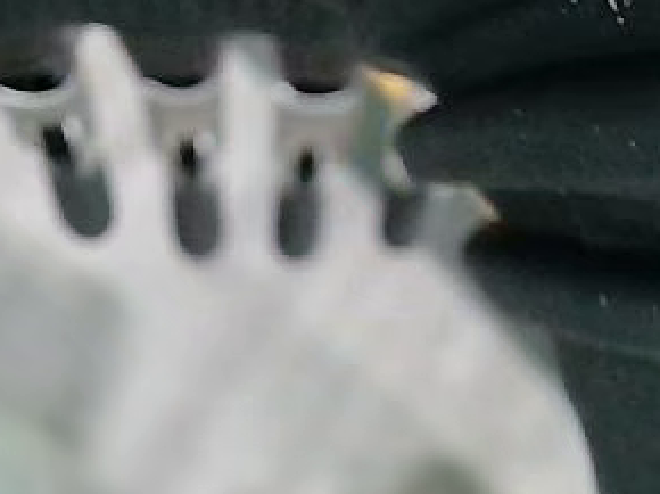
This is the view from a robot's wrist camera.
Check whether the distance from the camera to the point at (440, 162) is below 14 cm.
Yes.
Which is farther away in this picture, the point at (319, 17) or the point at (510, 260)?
The point at (319, 17).
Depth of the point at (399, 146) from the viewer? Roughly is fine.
9 cm.
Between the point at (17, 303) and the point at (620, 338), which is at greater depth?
The point at (17, 303).
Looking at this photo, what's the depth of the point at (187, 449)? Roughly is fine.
55 cm.
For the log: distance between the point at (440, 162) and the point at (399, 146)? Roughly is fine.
1 cm.
